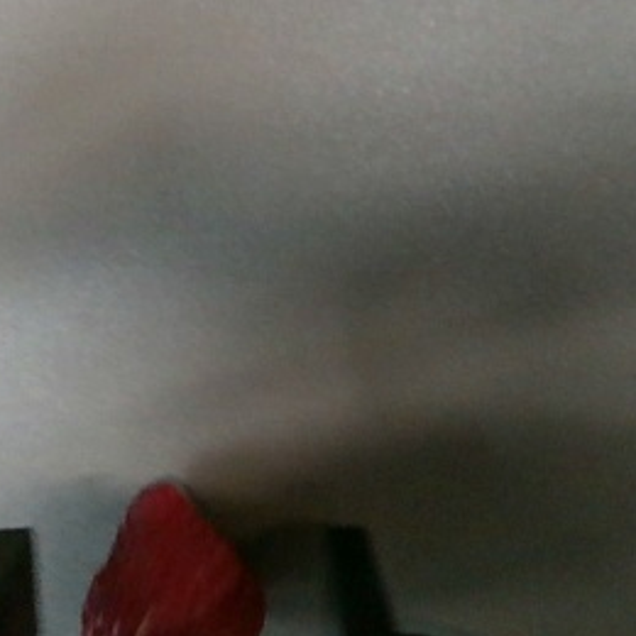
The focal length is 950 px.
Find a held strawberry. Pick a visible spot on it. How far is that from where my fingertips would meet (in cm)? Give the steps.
Where the fingertips would meet: pixel (178, 578), depth ≈ 16.4 cm
Held strawberry: pixel (174, 607), depth ≈ 15.5 cm
Ahead = object depth - fingertip depth = 15.5 - 16.4 = -0.9 cm
Right of the fingertips ≈ 0.0 cm
Down from the fingertips ≈ 0.2 cm
Straight-line distance = √(ahead² + right² + down²) = √((-0.9)² + 0.0² + 0.2²) = 0.9 cm
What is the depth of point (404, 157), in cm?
14.0
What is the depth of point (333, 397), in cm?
15.6
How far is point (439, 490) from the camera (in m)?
0.15
